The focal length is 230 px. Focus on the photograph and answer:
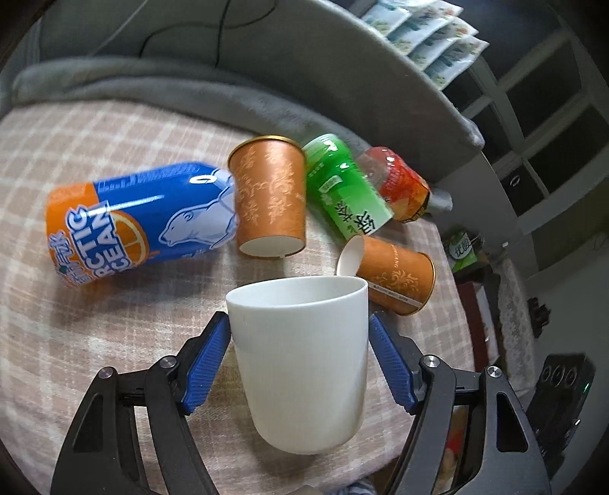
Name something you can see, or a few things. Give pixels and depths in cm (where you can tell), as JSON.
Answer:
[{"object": "pink-and-cream checked blanket", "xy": [95, 305]}, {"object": "grey folded blanket", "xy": [171, 88], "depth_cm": 19.0}, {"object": "orange patterned paper cup", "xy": [270, 198], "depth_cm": 15.9}, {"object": "plain white smooth-walled cup", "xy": [305, 362], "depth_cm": 8.6}, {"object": "red snack packet", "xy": [396, 183], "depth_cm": 25.3}, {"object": "green plastic bottle", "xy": [346, 187], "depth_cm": 22.4}]

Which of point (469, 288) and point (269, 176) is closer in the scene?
point (269, 176)

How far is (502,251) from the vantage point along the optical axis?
31.50 inches

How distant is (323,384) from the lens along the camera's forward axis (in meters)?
0.088

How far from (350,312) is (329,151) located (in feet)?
0.596

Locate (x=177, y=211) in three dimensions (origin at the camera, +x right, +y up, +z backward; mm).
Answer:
(-67, 23, -114)

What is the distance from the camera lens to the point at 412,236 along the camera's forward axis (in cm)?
35.9

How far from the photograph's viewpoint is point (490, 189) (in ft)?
1.479

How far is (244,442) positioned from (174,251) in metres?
0.137

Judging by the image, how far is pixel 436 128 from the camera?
314 mm

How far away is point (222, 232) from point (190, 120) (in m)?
0.187

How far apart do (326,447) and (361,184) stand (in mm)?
222

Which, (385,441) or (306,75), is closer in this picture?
(385,441)

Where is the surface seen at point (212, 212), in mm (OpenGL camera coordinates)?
(-51, 24, -128)

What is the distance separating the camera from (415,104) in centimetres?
27.7

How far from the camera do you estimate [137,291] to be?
0.433 ft

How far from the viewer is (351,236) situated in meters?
0.242

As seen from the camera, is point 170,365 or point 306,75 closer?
point 170,365
